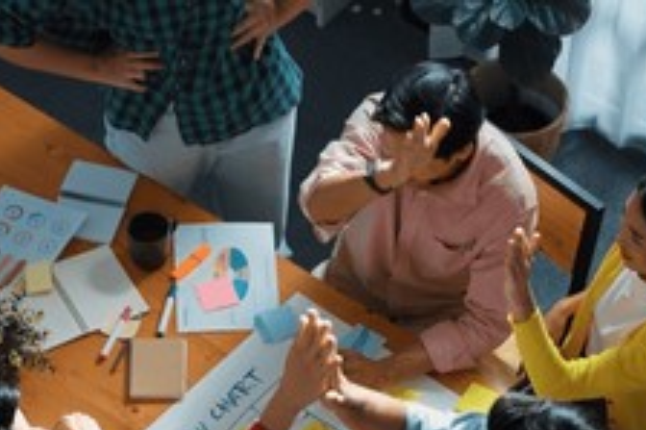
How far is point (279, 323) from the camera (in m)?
3.119
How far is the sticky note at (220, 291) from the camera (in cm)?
317.4
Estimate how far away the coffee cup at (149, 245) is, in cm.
320.3
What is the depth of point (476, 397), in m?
3.039
